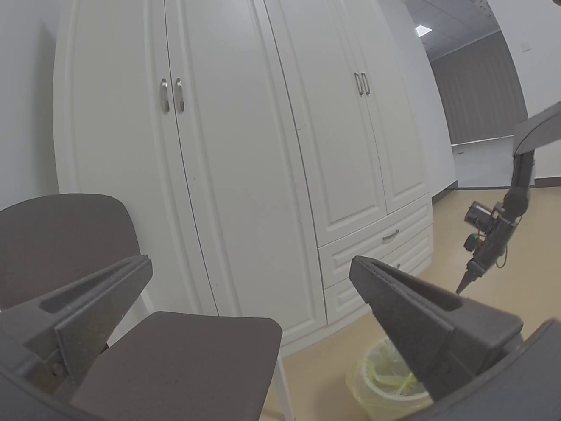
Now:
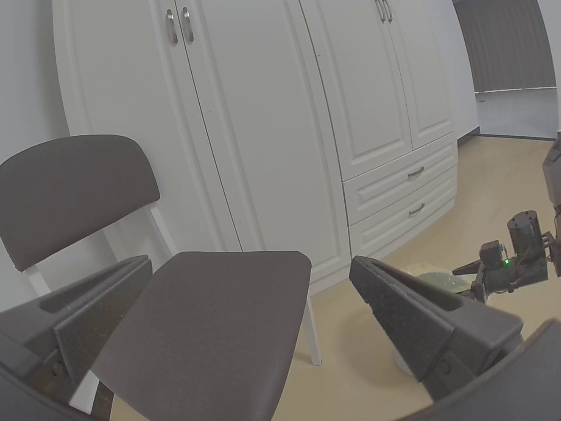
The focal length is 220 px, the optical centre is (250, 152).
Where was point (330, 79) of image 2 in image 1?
[308, 152]
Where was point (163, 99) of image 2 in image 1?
[151, 164]
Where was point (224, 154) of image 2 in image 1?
[205, 220]
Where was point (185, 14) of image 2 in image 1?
[178, 83]
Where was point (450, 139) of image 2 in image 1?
[425, 200]
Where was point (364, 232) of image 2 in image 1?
[339, 294]
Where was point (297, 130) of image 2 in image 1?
[275, 200]
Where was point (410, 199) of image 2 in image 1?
[385, 261]
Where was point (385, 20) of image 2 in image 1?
[363, 93]
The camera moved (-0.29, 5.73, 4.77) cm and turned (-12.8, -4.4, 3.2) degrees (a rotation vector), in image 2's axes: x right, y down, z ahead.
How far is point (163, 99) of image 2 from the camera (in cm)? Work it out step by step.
Same point in image 1: (151, 164)
Lens distortion: too large to triangulate
Estimated depth ≈ 58.5 cm
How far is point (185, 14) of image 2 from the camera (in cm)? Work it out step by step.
Same point in image 1: (178, 83)
Lens distortion: too large to triangulate
Estimated depth ≈ 56.7 cm
